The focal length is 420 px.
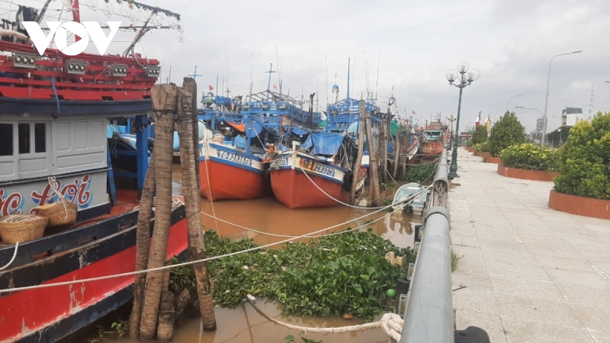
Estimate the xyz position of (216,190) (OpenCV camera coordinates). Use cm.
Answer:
(-330, 72, 1565)

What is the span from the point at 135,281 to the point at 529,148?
17876 mm

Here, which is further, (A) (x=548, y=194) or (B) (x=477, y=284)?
(A) (x=548, y=194)

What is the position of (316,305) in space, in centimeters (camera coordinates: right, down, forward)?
(19, 214, 672)

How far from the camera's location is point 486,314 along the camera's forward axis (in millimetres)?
4910

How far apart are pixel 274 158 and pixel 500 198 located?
7.77 meters

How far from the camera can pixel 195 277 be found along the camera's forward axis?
6082mm

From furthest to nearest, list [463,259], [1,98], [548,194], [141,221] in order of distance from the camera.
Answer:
1. [548,194]
2. [463,259]
3. [141,221]
4. [1,98]

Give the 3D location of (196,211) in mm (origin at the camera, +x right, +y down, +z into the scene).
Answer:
(-1404, 522, 5465)

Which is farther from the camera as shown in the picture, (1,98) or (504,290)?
(504,290)

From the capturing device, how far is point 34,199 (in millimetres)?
5262

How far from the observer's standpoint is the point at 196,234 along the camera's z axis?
538 cm

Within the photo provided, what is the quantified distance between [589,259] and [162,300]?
682 centimetres

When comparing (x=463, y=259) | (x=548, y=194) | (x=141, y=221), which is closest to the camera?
(x=141, y=221)

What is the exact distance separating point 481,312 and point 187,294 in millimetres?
3957

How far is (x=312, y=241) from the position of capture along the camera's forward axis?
406 inches

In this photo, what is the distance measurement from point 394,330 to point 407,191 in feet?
40.6

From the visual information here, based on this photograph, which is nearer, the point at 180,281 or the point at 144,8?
the point at 180,281

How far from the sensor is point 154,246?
524cm

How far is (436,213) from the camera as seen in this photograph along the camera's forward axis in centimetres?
273

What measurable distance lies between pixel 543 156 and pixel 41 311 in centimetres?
1850

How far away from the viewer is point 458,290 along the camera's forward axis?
18.4 feet

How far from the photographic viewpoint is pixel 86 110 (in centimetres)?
572
